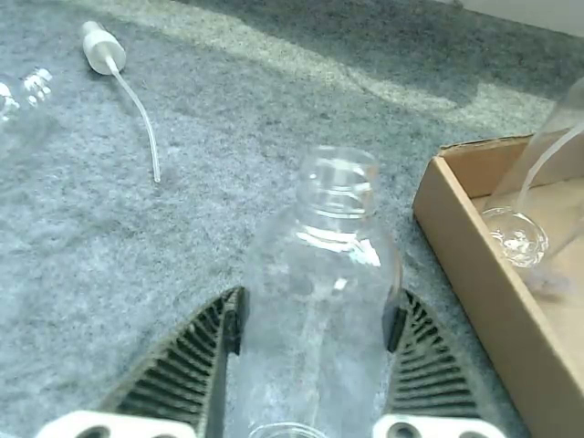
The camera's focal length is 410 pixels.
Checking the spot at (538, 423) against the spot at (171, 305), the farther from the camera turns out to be the spot at (171, 305).
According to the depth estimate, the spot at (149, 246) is 0.199 metres from the camera.
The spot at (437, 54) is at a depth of 0.314 metres.
